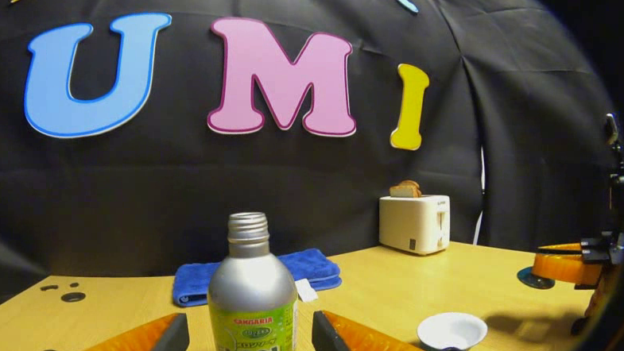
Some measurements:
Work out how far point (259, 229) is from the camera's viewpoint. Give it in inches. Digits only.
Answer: 5.7
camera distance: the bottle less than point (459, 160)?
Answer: Yes
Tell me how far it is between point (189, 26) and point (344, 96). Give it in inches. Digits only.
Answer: 15.2
